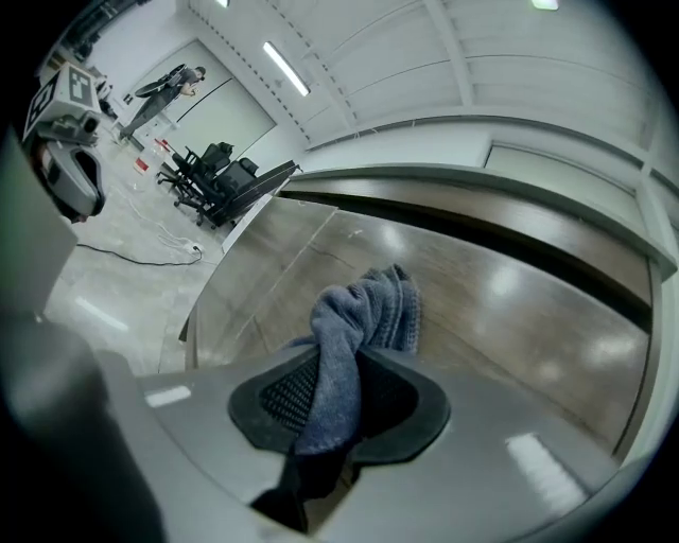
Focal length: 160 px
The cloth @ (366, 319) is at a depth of 0.095 m.
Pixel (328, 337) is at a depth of 0.090 m.
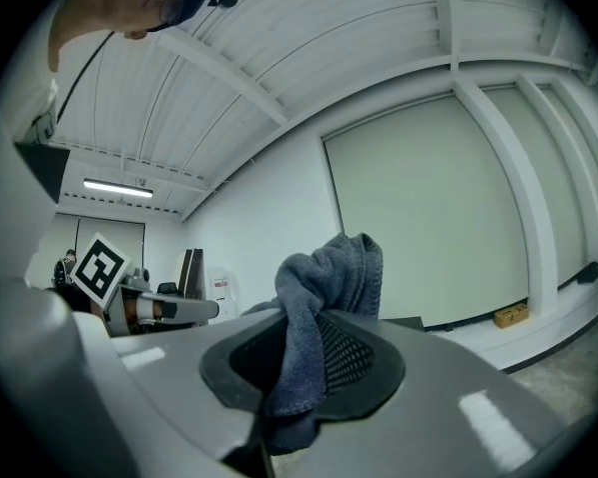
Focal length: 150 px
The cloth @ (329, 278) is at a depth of 0.095 m.
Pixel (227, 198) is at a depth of 2.171 m.
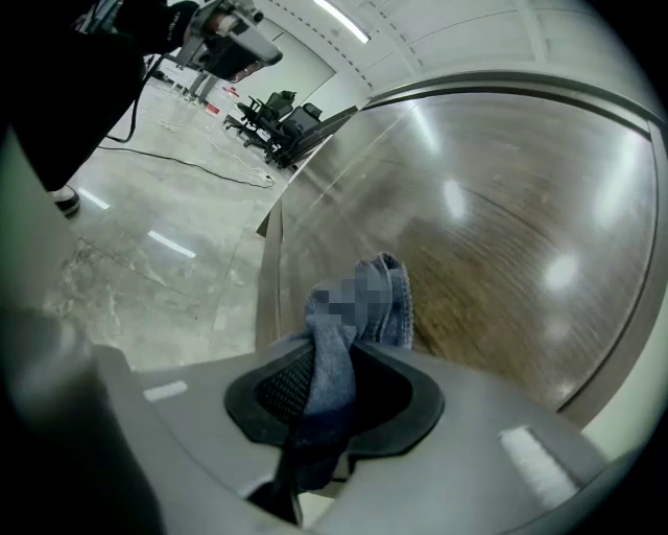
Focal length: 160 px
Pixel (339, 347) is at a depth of 0.087 m.
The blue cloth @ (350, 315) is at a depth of 0.096 m.
